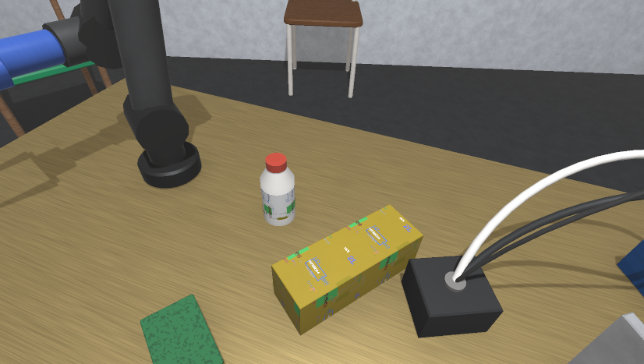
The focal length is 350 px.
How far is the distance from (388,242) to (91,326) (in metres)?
0.38

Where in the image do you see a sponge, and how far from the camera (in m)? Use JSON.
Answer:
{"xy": [181, 339], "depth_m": 0.389}

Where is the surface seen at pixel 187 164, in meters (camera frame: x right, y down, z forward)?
(-0.232, -0.031, 0.599)

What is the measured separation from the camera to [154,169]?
0.59m

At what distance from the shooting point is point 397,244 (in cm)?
44.7

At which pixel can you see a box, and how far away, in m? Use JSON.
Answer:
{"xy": [344, 266], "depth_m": 0.419}

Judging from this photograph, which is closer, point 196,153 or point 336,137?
point 196,153

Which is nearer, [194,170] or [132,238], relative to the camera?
[132,238]

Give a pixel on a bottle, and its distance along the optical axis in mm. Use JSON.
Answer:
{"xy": [277, 191], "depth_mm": 498}

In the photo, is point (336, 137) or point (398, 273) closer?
point (398, 273)

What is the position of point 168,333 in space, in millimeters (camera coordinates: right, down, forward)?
(-174, 173, 393)

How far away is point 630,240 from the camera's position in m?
0.56

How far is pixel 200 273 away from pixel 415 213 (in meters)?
0.35

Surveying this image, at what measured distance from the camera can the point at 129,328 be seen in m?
0.42

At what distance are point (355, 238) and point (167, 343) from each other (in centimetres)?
25.0

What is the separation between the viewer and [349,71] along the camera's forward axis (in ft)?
8.17

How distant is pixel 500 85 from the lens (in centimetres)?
241.5

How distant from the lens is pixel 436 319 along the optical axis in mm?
395

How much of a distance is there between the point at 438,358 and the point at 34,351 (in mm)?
471

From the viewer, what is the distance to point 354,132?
29.55 inches
